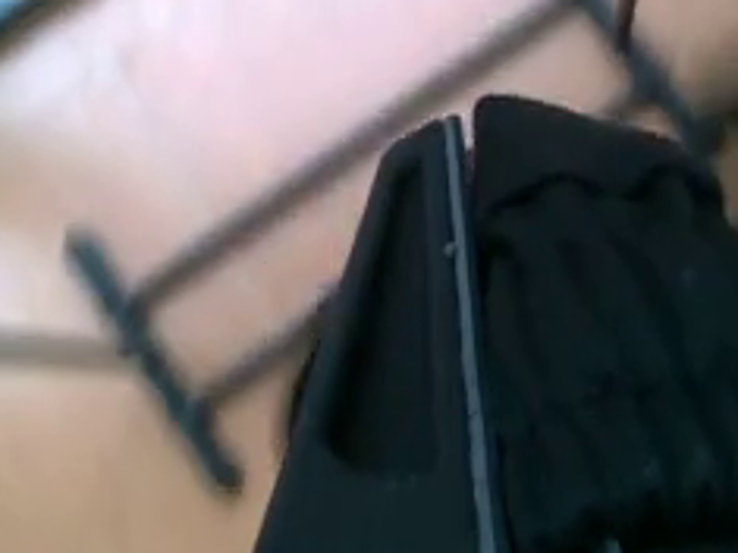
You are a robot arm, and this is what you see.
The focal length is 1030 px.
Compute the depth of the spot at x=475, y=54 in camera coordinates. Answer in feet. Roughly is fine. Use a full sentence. The spot at x=475, y=54 sits 4 ft from the camera.
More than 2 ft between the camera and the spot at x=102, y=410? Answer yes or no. Yes.
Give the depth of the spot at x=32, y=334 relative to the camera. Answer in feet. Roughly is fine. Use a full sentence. The spot at x=32, y=334 appears at a camera distance of 4 ft.
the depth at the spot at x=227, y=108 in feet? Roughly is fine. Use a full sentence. The spot at x=227, y=108 appears at a camera distance of 4 ft.
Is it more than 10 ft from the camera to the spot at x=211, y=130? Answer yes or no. No.
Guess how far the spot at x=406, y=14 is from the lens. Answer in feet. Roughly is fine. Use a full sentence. The camera sees the spot at x=406, y=14 at a depth of 4 ft.
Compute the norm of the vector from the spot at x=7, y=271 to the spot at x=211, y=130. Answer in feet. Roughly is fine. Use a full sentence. The estimated distance from the spot at x=211, y=130 to the spot at x=7, y=271 is 1 ft.
